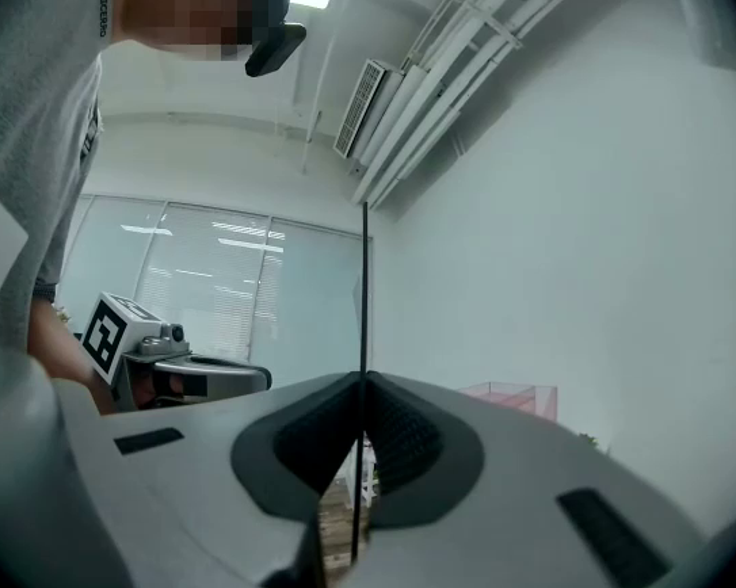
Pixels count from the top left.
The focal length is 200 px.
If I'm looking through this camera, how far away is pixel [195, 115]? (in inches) around 52.9 in
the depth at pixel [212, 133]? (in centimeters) around 150.0 cm
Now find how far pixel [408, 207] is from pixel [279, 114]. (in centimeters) around 162.2 cm
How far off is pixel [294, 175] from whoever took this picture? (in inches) around 71.8 in
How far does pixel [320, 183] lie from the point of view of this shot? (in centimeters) around 191.9 cm
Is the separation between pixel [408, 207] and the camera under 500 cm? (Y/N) Y
